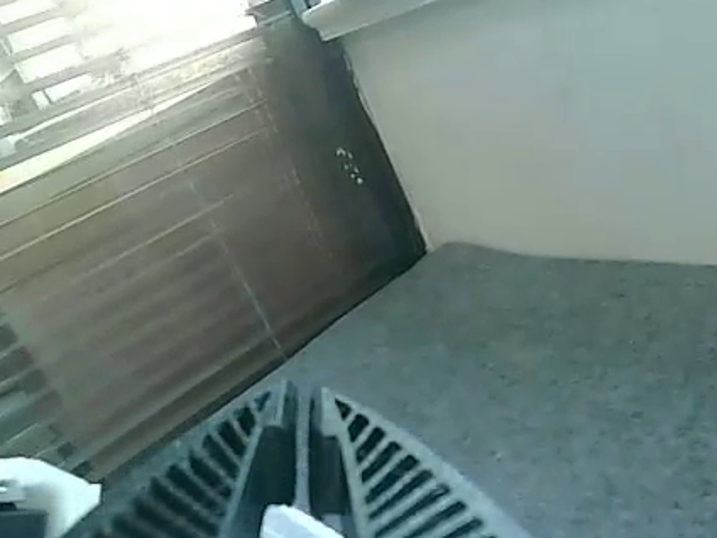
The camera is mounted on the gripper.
Operator: The spot at (658, 405): more than 20 cm from the lens or not?
[A] Yes [B] No
Robot: [A]
Operator: The spot at (621, 175) or the spot at (224, 281), which one's closer?
[A] the spot at (621, 175) [B] the spot at (224, 281)
Robot: [A]
Operator: farther from camera: the spot at (580, 266) or the spot at (208, 510)?
[A] the spot at (580, 266) [B] the spot at (208, 510)
Robot: [A]
Operator: What depth would a depth sensor at the camera report for the spot at (709, 264)?
[A] 29.3 cm [B] 56.1 cm
Robot: [B]
Operator: How far back from the lens is the spot at (450, 501)?
[A] 17.4 cm [B] 31.3 cm [C] 9.7 cm [D] 56.0 cm
Robot: [C]
Operator: How far are the spot at (658, 405) and the spot at (224, 281) from each other?
[A] 44.0 cm [B] 80.8 cm
Robot: [A]
Operator: Let me check the distance from the spot at (709, 264) to the spot at (621, 175).
[A] 2.6 cm [B] 9.2 cm [C] 4.9 cm [D] 1.4 cm
Robot: [B]
